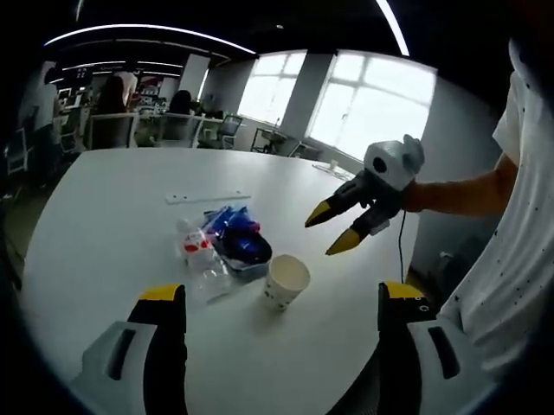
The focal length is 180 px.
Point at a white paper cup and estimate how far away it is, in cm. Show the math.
Position in the image: (287, 278)
Edges: (266, 277), (304, 288)
Size in pixels = sqrt((304 - 266)**2 + (288 - 277)**2) = 40 px
Actual size ~ 5.7 cm
Depth = focal length * actual size / size in pixels = 180 * 5.7 / 40 = 25.6 cm
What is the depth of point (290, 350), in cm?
21.3
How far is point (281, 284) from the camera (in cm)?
23.9
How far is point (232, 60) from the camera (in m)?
4.202
